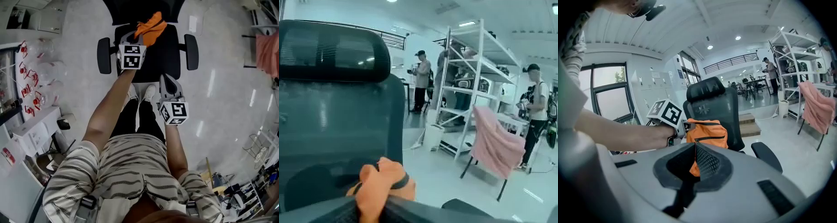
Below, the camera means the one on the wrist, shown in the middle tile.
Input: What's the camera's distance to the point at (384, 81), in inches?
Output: 17.6 inches
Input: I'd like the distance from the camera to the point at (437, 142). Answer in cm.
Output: 220.2 centimetres
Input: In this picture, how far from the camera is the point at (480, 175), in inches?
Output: 71.4 inches
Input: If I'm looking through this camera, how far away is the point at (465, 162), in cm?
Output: 209.2 centimetres
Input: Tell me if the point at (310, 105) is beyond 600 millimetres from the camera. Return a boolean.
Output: false
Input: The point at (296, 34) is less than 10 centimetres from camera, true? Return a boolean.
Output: false
